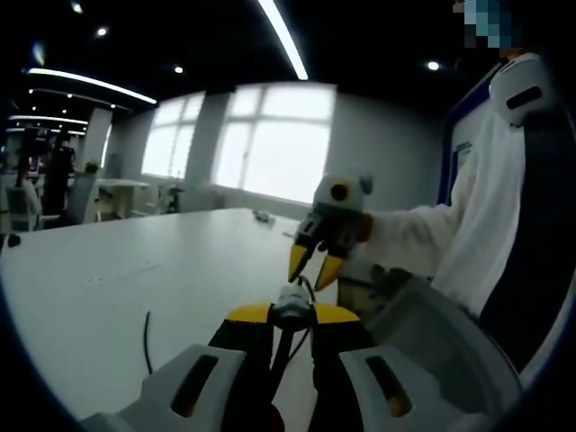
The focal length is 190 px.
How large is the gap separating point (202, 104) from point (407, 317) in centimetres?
369.2

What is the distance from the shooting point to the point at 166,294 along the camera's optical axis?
388 millimetres

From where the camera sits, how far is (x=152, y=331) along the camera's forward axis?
255 mm

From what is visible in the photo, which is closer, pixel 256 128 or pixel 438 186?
pixel 438 186

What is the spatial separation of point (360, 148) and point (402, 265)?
219.6 cm

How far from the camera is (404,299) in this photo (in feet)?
0.793

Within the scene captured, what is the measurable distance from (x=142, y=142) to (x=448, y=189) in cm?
564.3

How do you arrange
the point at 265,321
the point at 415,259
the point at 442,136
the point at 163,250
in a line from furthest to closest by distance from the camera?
the point at 442,136 > the point at 163,250 > the point at 415,259 > the point at 265,321

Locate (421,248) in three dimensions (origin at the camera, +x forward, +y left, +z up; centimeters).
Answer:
(30.9, -25.9, -6.3)

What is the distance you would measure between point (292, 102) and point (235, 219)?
193.1 cm

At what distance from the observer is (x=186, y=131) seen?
9.214 ft

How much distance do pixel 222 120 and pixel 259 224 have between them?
2.138 metres

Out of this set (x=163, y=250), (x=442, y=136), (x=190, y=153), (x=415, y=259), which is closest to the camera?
(x=415, y=259)

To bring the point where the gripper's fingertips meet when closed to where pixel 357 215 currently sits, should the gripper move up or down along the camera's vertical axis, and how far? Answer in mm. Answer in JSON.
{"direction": "up", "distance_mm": 61}

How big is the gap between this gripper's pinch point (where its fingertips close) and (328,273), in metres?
0.108

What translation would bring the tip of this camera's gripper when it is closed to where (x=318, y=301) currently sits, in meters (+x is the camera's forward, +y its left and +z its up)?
(0.421, -0.080, -0.200)

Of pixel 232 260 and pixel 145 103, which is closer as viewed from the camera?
pixel 232 260

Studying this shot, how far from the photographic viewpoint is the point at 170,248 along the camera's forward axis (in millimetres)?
657

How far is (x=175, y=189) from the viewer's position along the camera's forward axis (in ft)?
8.516

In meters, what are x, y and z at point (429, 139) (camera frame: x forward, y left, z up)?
(1.899, -1.871, 1.050)

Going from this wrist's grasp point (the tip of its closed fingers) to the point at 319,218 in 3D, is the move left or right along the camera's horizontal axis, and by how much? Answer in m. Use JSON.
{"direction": "right", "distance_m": 0.039}

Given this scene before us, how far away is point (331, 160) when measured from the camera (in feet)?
7.559

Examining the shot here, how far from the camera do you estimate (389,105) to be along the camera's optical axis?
6.555 feet

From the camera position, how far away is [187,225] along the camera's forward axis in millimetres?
1026

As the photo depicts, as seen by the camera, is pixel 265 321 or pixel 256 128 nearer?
pixel 265 321

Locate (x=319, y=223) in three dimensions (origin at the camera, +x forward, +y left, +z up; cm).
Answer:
(26.6, -4.0, -0.9)

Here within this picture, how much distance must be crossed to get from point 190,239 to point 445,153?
2.790 m
